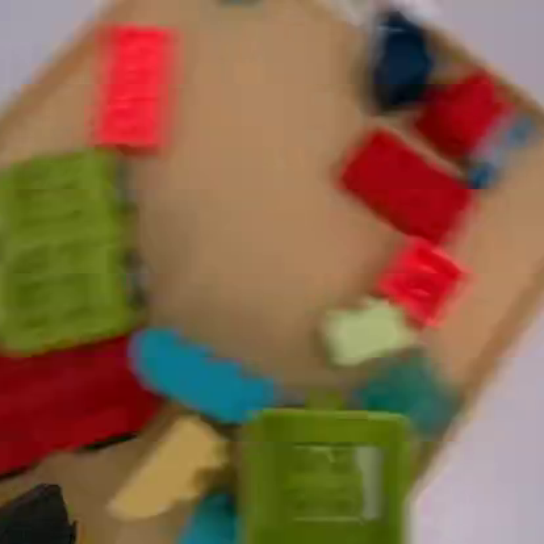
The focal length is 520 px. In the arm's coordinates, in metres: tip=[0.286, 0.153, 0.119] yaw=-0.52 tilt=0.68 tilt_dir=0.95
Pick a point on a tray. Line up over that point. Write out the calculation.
Tray: pixel (247, 158)
Where the gripper would land: (294, 464)
Gap right in the picture ≈ -0.025 m
Gap up in the picture ≈ 0.152 m
Picture right, in the arm's axes = (cos(yaw), sin(yaw)) = (cos(-0.52), sin(-0.52)) = (0.868, -0.497)
Picture up, in the arm's axes = (-sin(yaw), cos(yaw)) = (0.497, 0.868)
Move = gap right × picture right + gap up × picture up = -0.025 × (0.868, -0.497) + 0.152 × (0.497, 0.868) = (0.054, 0.144) m
New position = tip + move = (0.286, 0.153) + (0.054, 0.144) = (0.340, 0.297) m
Length of the move = √(0.054² + 0.144²) = 0.154 m
Already lined up (within 0.02 m)? 0.154 ≥ 0.02, so no
